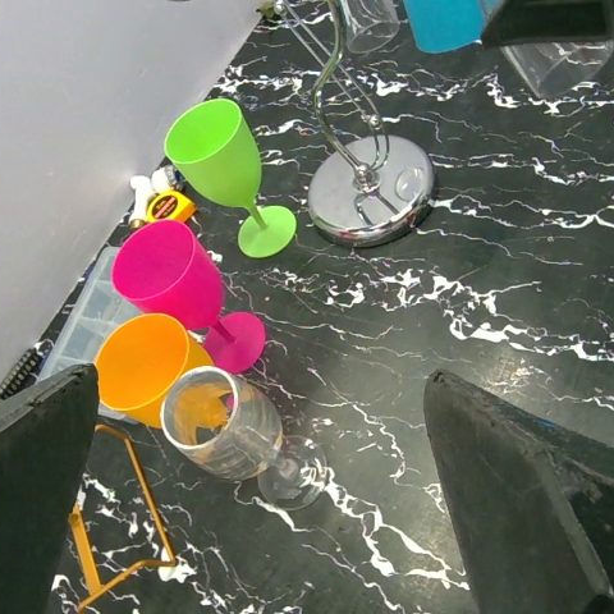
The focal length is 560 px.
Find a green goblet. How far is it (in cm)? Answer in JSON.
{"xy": [215, 141], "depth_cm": 56.3}
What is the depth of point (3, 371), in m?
0.71
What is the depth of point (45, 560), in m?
0.12
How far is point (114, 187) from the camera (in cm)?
77.3
